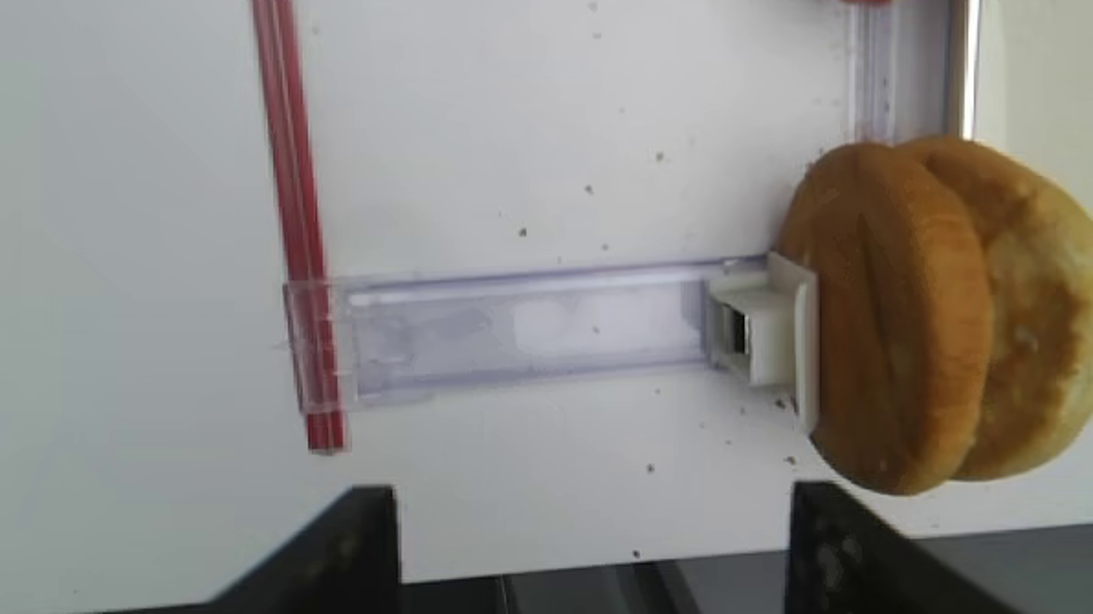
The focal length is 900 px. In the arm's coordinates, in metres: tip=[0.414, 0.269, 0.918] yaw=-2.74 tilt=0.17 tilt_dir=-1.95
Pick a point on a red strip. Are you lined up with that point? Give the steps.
Red strip: pixel (276, 24)
Where the gripper would land: (525, 307)
Offset right in the picture ≈ -0.064 m
Offset up in the picture ≈ 0.079 m
Picture right, in the arm's axes = (cos(yaw), sin(yaw)) = (cos(-2.74), sin(-2.74)) = (-0.920, -0.391)
Picture up, in the arm's axes = (-sin(yaw), cos(yaw)) = (0.391, -0.920)
Move = offset right × picture right + offset up × picture up = -0.064 × (-0.920, -0.391) + 0.079 × (0.391, -0.920) = (0.090, -0.048) m
Target = tip + move = (0.414, 0.269) + (0.090, -0.048) = (0.504, 0.221) m
Distance to move = √(0.090² + (-0.048)²) = 0.102 m
Lined up (within 0.02 m)? 0.102 ≥ 0.02, so no
